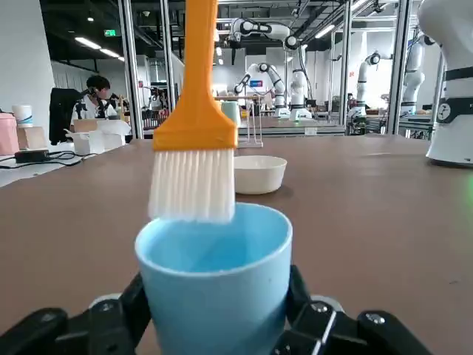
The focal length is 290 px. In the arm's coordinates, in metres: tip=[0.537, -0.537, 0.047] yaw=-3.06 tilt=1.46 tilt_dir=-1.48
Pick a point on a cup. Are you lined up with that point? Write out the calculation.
Cup: pixel (215, 284)
Where the gripper would land if lowered straight down: (222, 274)
Error right in the picture ≈ 0.003 m
Error up in the picture ≈ -0.051 m
Picture right, in the arm's axes = (cos(yaw), sin(yaw)) = (cos(-3.06), sin(-3.06)) = (-0.997, -0.082)
Picture up, in the arm's axes = (-sin(yaw), cos(yaw)) = (0.082, -0.997)
Move = error right × picture right + error up × picture up = 0.003 × (-0.997, -0.082) + (-0.051) × (0.082, -0.997) = (-0.007, 0.051) m
Goal = tip + move = (0.537, -0.537) + (-0.007, 0.051) = (0.530, -0.486) m
Length of the move = √((-0.007)² + 0.051²) = 0.051 m
Lined up (within 0.02 m)? 0.051 ≥ 0.02, so no
